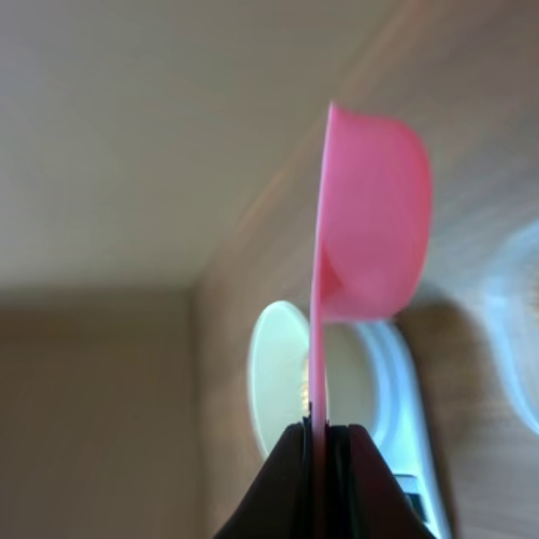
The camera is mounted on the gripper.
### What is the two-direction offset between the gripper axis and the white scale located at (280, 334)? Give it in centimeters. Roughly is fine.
Left: 5 centimeters, down: 20 centimeters.

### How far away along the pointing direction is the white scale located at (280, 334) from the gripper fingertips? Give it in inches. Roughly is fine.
14 inches.

